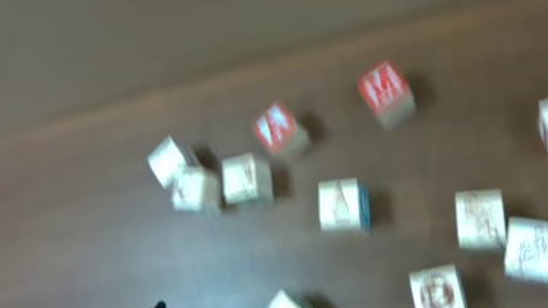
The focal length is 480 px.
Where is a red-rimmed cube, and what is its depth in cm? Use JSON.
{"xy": [383, 88], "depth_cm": 36.0}
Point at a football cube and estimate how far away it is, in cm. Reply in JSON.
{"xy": [438, 298], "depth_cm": 30.3}
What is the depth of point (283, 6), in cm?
38.2
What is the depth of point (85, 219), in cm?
47.0
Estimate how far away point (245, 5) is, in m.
0.376
